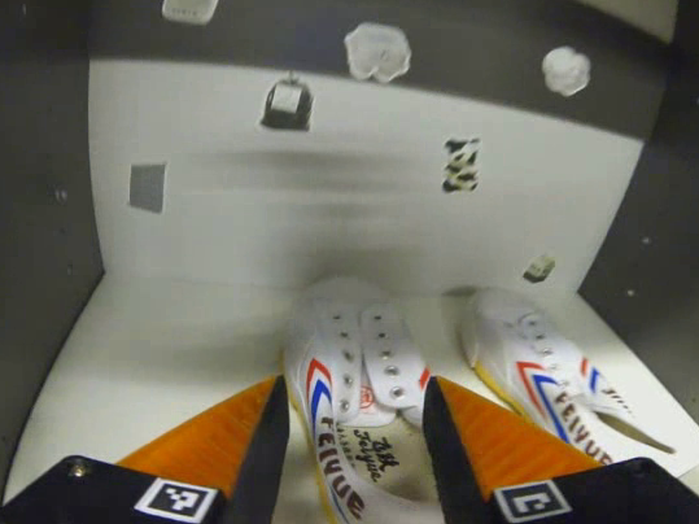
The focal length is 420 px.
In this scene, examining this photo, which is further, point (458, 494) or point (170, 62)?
point (170, 62)

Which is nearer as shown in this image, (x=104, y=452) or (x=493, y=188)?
(x=104, y=452)

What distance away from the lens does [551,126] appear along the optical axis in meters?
0.283

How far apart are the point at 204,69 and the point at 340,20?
9.7 cm

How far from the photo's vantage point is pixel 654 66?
250 mm

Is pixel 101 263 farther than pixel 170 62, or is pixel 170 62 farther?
pixel 101 263

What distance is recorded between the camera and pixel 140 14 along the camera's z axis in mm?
200

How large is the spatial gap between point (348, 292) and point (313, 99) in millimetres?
156

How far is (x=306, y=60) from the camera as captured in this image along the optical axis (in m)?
0.237

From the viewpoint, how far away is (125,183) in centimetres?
27.5

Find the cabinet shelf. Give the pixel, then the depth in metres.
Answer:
[149,359], 0.256 metres

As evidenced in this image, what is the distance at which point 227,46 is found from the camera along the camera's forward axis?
22.4 centimetres

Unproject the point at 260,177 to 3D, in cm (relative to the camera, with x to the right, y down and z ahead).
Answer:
(-6.5, -6.8, 28.6)

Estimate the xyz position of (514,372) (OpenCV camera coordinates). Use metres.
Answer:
(0.106, 0.085, 0.249)

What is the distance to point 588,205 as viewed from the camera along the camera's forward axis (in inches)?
13.25

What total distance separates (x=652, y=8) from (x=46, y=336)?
0.540m

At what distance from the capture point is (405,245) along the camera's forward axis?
0.338 m

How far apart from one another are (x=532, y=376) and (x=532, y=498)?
0.187 metres
